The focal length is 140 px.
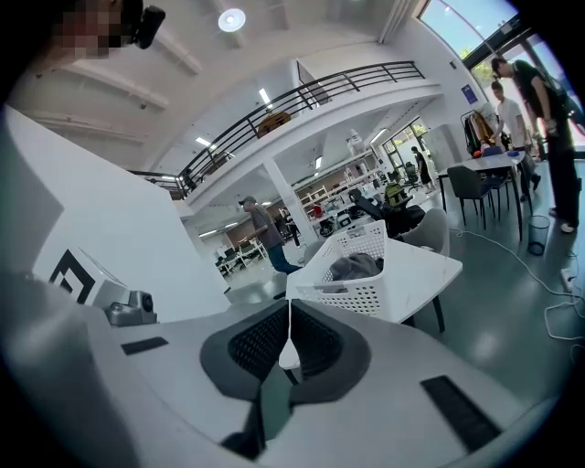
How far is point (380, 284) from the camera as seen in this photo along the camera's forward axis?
0.827 feet

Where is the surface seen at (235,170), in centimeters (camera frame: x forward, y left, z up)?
(296.0, 130.9, 144.5)

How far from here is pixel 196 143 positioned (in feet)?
15.868

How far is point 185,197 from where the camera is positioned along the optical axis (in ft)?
11.341

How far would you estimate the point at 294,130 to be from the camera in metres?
2.581

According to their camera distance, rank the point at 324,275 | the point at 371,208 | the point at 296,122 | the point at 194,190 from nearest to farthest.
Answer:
the point at 324,275 → the point at 371,208 → the point at 296,122 → the point at 194,190

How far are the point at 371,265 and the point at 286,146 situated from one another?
3023 mm

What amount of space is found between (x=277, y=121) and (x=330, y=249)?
12.246 feet

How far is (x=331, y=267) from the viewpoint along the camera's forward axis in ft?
1.610

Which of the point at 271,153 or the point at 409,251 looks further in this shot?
the point at 271,153

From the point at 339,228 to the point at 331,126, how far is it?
227.3 cm

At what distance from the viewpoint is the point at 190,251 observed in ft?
4.246

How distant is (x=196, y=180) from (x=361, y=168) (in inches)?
171.87

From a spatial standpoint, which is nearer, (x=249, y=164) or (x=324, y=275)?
(x=324, y=275)

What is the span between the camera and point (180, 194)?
3384 millimetres

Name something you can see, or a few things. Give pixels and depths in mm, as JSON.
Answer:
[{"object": "basket", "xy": [359, 287], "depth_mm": 277}, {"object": "grey clothes", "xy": [354, 266], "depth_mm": 424}]

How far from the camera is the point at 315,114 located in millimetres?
2369

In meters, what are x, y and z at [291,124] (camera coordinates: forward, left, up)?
(2.499, 0.001, 2.272)
